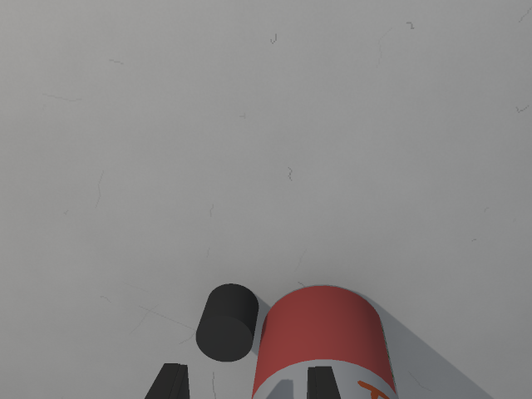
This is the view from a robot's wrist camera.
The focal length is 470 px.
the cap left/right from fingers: 1.3 centimetres to the left
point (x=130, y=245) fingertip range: 9.7 centimetres
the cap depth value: 18.1 centimetres
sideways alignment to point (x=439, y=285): 7.3 centimetres to the right
